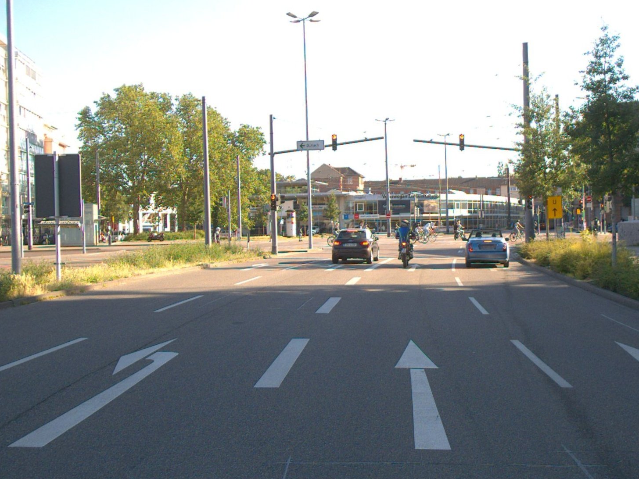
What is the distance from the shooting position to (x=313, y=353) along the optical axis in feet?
29.1

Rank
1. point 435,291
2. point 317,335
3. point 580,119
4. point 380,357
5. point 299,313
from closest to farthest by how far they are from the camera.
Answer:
point 380,357 < point 317,335 < point 299,313 < point 435,291 < point 580,119

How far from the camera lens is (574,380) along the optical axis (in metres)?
7.17

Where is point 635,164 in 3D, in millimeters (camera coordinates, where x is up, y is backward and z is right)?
(1743, -16899, 7705)

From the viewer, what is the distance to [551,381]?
7.13m

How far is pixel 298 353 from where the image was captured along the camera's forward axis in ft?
28.8

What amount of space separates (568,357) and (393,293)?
8.34 metres

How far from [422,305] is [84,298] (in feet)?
24.1

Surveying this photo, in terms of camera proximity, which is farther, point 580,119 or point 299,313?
point 580,119

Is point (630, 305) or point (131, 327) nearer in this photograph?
point (131, 327)

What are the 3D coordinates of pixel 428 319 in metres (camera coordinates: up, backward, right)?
(-1.29, -11.91, 1.85)

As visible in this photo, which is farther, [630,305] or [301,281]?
[301,281]

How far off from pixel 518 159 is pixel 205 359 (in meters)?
25.1

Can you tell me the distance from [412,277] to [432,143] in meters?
17.8

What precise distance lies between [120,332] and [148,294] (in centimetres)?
587

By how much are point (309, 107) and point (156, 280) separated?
27.1 metres

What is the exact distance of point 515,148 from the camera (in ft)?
101

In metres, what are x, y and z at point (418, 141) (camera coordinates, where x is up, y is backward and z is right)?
(5.09, -38.14, 5.39)

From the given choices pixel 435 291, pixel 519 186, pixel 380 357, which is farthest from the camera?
pixel 519 186

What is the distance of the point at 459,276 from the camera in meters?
21.9

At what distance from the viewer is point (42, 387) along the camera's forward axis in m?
7.13

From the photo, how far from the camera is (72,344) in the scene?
9763 mm

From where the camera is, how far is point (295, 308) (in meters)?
13.7
